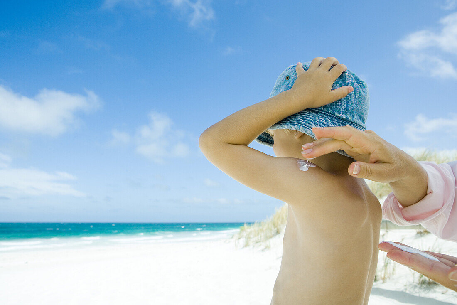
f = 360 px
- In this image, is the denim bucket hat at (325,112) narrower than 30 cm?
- Yes.
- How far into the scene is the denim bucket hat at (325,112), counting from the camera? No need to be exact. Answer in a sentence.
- The denim bucket hat at (325,112) appears at a camera distance of 58 cm.
